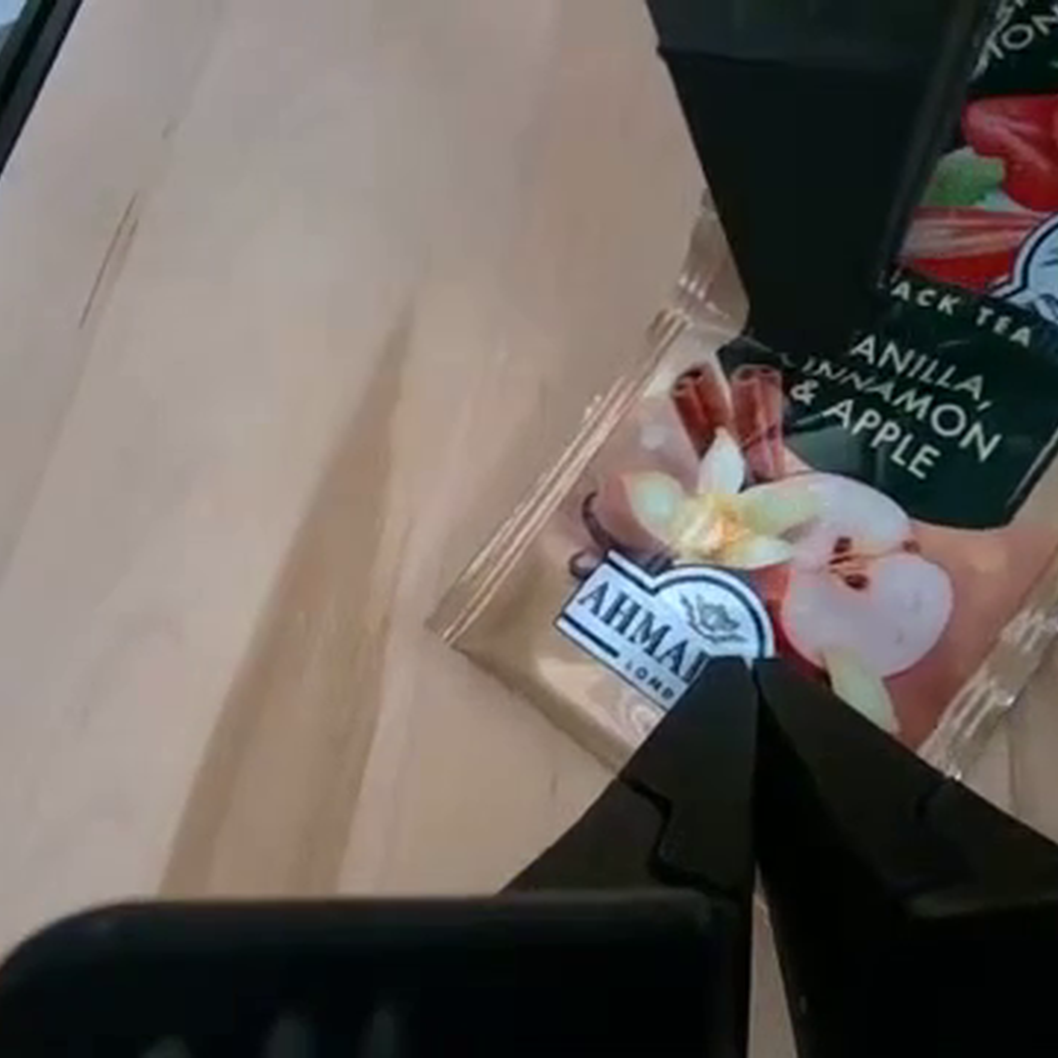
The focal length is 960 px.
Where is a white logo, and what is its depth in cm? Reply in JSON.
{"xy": [677, 618], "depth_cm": 10.3}
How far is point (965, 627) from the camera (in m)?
0.10
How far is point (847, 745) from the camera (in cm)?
8.0
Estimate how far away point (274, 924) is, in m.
0.03
